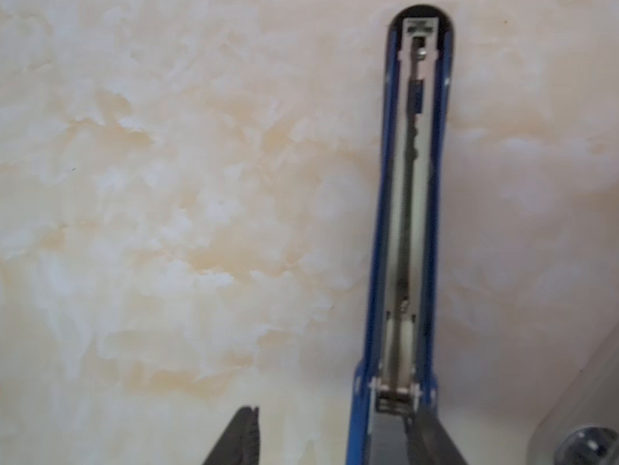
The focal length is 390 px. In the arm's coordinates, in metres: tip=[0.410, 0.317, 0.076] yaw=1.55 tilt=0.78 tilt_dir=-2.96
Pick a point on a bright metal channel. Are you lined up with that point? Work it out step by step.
Bright metal channel: pixel (397, 390)
Going straight down, the gripper lands at: (351, 400)
Error right in the picture ≈ 0.016 m
Error up in the picture ≈ 0.004 m
Picture right, in the arm's axes = (cos(yaw), sin(yaw)) = (cos(1.55), sin(1.55)) = (0.021, 1.000)
Picture up, in the arm's axes = (-sin(yaw), cos(yaw)) = (-1.000, 0.021)
Move = error right × picture right + error up × picture up = 0.016 × (0.021, 1.000) + 0.004 × (-1.000, 0.021) = (-0.004, 0.016) m
Target = tip + move = (0.410, 0.317) + (-0.004, 0.016) = (0.406, 0.333) m
Distance to move = √((-0.004)² + 0.016²) = 0.016 m
Lined up (within 0.02 m)? 0.016 < 0.02, so yes
